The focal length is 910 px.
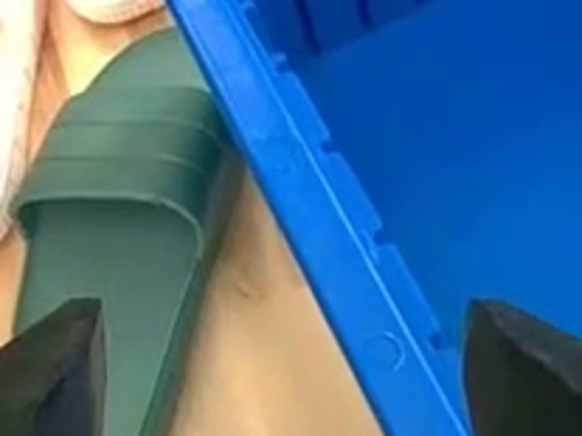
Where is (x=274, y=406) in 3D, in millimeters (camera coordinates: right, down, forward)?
(-9, 87, 431)

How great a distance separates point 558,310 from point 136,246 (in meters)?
0.20

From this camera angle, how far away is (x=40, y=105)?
0.53 metres

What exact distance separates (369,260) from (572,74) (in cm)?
27.9

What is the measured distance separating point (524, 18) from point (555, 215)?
0.377 feet

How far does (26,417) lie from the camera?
73 millimetres

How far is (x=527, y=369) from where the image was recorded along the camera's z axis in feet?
0.31

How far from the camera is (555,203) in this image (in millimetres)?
446

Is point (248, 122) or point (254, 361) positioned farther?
point (254, 361)

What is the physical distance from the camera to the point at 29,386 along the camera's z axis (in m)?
0.08

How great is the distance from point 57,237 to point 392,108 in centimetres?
18.6

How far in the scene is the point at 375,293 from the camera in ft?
0.77

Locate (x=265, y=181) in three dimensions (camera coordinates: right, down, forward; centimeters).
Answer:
(-0.7, -1.0, 25.3)

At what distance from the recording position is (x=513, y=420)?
0.10 metres

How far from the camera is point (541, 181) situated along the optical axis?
17.82 inches

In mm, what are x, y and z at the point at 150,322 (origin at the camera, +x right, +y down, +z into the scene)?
(-67, 49, 432)

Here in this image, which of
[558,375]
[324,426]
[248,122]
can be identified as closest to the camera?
[558,375]

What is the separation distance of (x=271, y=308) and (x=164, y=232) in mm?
64

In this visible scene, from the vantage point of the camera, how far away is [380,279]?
9.27 inches

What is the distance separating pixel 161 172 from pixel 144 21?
0.521 feet

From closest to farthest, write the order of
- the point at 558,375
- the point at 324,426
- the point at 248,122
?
1. the point at 558,375
2. the point at 248,122
3. the point at 324,426
